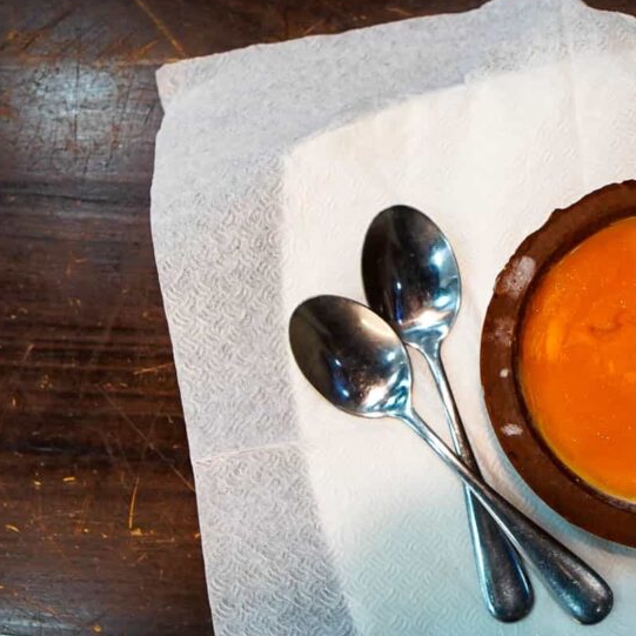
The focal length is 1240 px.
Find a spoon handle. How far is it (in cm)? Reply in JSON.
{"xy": [482, 526], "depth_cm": 40.0}
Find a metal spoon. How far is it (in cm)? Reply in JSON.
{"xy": [422, 325], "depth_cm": 40.9}
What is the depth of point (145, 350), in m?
0.436
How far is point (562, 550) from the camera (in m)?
0.393
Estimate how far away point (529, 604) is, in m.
0.400
